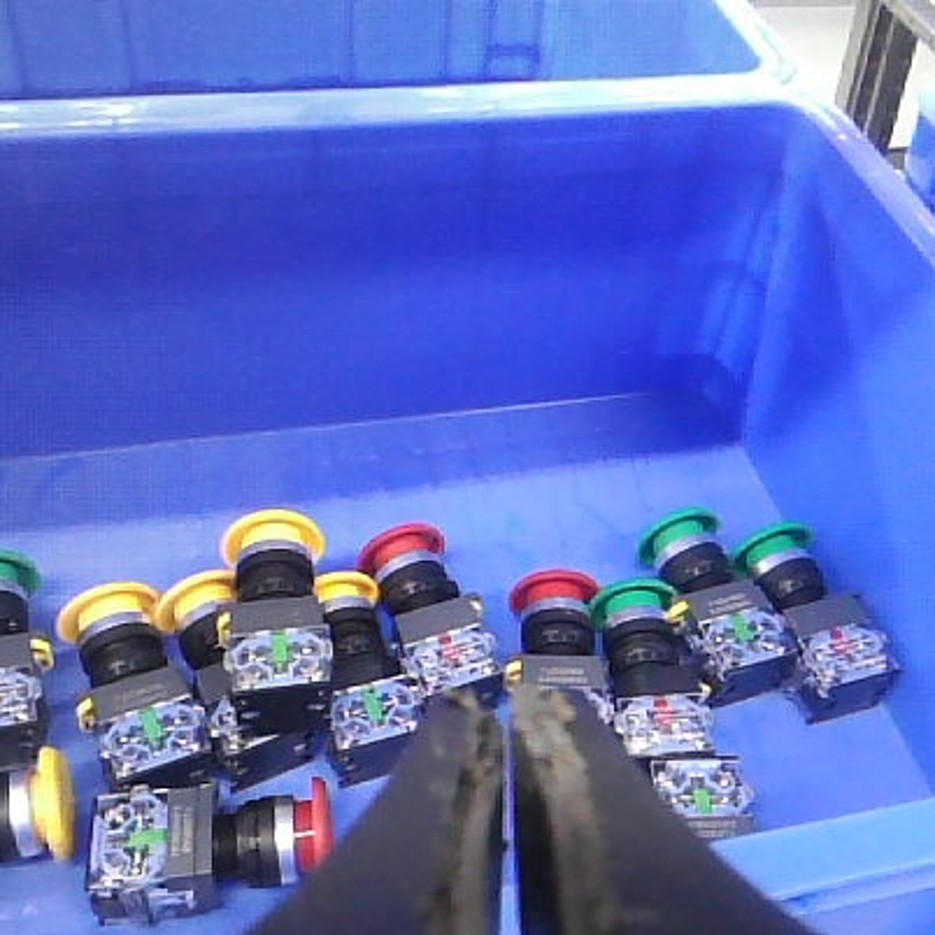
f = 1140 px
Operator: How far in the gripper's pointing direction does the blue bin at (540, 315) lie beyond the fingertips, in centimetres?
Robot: roughly 42cm
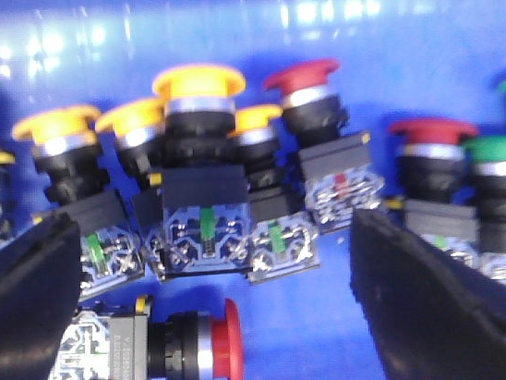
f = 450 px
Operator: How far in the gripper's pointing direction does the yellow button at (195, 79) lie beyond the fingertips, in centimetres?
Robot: roughly 8cm
